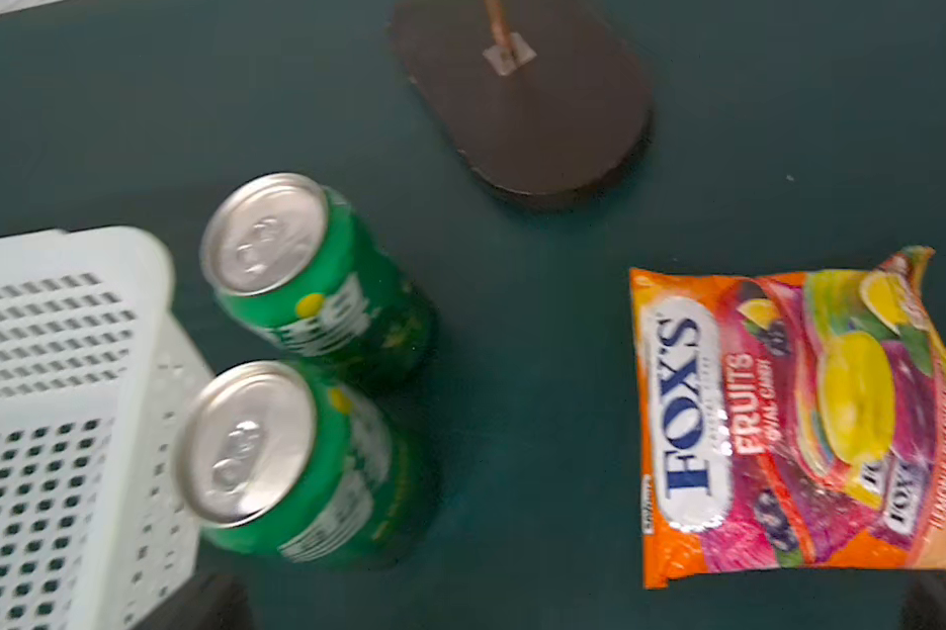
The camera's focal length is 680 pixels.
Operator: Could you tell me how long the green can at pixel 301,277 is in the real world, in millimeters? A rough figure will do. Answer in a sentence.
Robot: The longest side of the green can at pixel 301,277 is approximately 126 millimetres.
